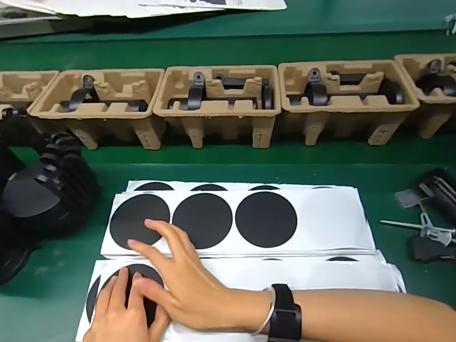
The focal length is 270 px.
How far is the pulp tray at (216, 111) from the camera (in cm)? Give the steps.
Opposite edges: (153, 108), (281, 108)
Actual span ~ 25.9 cm
Apparent span = 281 - 153 = 128 px
Depth = focal length * actual span / apparent span = 270 * 25.9 / 128 = 54.6 cm
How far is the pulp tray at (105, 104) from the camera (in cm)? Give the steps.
Opposite edges: (31, 119), (163, 120)
Actual span ~ 27.6 cm
Apparent span = sqrt((163 - 31)**2 + (120 - 119)**2) = 132 px
Depth = focal length * actual span / apparent span = 270 * 27.6 / 132 = 56.5 cm
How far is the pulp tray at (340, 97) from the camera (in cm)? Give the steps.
Opposite edges: (281, 105), (419, 102)
Actual span ~ 27.3 cm
Apparent span = sqrt((419 - 281)**2 + (105 - 102)**2) = 138 px
Depth = focal length * actual span / apparent span = 270 * 27.3 / 138 = 53.4 cm
